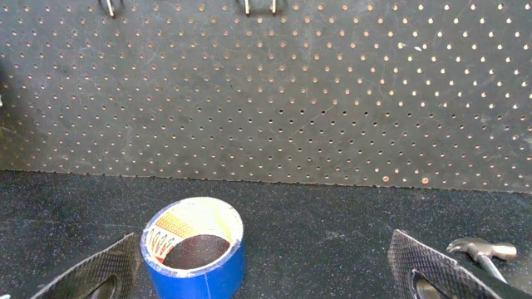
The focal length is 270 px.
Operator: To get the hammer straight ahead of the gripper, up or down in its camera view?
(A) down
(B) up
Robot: (A)
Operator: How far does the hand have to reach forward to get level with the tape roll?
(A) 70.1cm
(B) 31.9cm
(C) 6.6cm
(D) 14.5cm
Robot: (D)
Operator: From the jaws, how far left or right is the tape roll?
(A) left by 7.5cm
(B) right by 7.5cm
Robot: (A)
